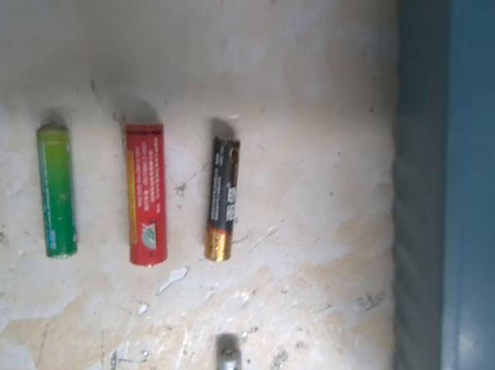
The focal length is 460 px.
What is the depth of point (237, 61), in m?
0.170
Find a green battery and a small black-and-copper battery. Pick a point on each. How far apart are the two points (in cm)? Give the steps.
Green battery: pixel (51, 136), depth ≈ 15.5 cm
Small black-and-copper battery: pixel (221, 213), depth ≈ 16.9 cm
Offset across the image ≈ 6.0 cm
Depth offset = 16.9 − 15.5 = 1.4 cm
Straight-line distance = √(offset across the image² + depth offset²) = √(6.0² + 1.4²) = 6.2 cm
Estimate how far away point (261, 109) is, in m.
0.175
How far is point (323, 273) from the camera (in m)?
0.190
